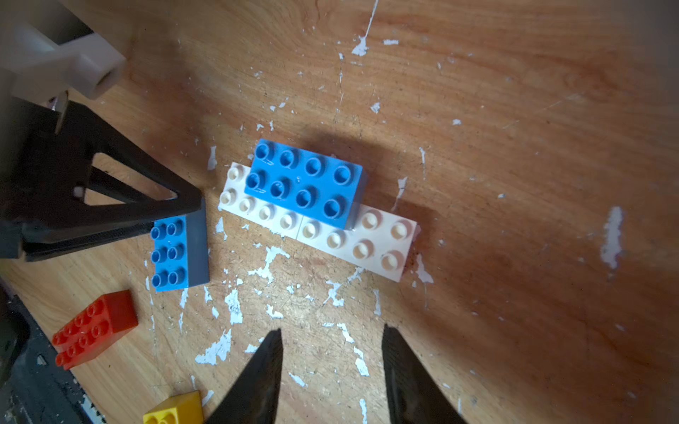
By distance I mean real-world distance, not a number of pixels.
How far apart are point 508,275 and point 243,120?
0.21 meters

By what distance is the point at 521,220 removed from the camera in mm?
132

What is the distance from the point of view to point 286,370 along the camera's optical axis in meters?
0.16

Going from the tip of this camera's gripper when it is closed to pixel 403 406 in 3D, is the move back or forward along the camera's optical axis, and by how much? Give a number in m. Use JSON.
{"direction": "back", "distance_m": 0.017}

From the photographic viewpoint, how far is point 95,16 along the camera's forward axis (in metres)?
0.28

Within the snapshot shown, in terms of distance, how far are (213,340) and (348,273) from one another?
118 mm

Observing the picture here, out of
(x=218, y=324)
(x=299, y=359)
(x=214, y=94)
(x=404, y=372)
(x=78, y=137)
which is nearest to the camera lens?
(x=404, y=372)

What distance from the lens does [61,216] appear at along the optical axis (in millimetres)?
113

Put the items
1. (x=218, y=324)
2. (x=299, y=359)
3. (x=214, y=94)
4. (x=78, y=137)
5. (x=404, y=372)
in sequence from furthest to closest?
(x=214, y=94)
(x=218, y=324)
(x=299, y=359)
(x=78, y=137)
(x=404, y=372)

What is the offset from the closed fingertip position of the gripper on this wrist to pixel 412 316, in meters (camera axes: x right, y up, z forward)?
(0.047, -0.010, 0.048)

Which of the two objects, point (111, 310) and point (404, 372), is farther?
point (111, 310)

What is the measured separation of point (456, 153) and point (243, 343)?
0.19 metres

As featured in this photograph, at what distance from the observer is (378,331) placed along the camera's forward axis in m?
0.15

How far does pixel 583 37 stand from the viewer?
0.13 meters

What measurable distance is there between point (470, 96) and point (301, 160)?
0.366ft

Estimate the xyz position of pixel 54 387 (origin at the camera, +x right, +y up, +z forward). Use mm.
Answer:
(-274, -165, 234)

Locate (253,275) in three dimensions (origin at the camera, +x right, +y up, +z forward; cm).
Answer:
(-6.0, -4.7, 17.9)

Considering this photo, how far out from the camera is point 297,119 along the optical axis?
0.603 feet

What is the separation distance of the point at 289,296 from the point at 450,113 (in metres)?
0.16

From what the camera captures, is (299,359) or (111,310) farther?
(111,310)

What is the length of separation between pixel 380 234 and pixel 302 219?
0.05 m

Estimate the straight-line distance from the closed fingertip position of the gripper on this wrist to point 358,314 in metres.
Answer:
0.06

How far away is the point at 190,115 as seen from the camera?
0.717ft

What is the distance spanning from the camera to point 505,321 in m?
0.13

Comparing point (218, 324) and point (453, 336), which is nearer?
point (453, 336)

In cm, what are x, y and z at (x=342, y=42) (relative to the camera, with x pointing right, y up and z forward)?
(0.7, 11.7, 18.0)

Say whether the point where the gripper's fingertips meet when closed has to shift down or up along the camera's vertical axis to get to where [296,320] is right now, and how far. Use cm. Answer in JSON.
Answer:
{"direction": "down", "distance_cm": 2.2}
